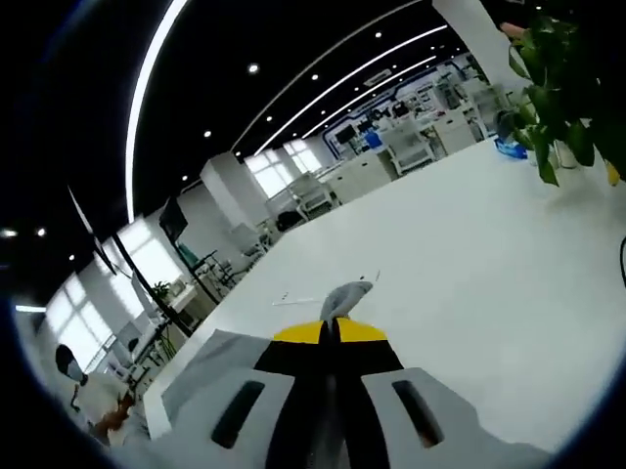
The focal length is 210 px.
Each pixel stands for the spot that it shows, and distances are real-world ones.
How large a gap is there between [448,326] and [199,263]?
6.674 ft

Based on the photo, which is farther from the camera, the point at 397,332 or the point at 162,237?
the point at 162,237

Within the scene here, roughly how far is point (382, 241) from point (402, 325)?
0.254m

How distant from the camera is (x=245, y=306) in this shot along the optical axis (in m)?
0.619

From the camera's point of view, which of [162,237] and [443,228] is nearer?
[443,228]

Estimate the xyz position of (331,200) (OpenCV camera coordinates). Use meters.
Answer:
(0.100, -0.398, 2.909)

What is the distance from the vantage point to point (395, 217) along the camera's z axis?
1.768 feet

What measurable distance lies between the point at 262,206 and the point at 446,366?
16.258ft

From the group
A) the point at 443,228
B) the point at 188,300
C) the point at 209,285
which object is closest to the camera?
the point at 443,228

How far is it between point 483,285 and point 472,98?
247.2 cm

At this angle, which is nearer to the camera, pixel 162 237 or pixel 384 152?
pixel 384 152

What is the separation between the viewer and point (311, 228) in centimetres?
100.4

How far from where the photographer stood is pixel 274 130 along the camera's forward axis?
5.271 metres

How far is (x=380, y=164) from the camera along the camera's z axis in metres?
2.422

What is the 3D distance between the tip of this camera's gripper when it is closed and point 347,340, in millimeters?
43

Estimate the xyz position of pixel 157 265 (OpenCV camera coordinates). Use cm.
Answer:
(-381.1, 83.5, 359.4)

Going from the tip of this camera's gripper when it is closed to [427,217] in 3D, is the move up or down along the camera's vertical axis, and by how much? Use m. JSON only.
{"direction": "up", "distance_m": 0.082}

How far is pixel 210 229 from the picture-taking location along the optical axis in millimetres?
4639

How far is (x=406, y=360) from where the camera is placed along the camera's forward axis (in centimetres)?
19.2

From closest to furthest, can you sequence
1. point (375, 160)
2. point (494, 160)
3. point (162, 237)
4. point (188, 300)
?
point (494, 160), point (188, 300), point (375, 160), point (162, 237)

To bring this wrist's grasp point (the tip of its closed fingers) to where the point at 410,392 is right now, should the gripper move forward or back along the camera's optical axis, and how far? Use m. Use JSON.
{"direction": "back", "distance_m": 0.079}

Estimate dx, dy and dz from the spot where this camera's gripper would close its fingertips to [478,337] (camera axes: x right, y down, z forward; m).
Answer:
(0.154, 0.061, 0.025)

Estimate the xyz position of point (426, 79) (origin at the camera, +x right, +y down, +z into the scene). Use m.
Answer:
(3.104, -4.515, 4.486)

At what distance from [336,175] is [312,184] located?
0.389 meters

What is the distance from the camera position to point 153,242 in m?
3.665

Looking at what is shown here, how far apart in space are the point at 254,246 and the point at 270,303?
9.895 ft

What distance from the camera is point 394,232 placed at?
477mm
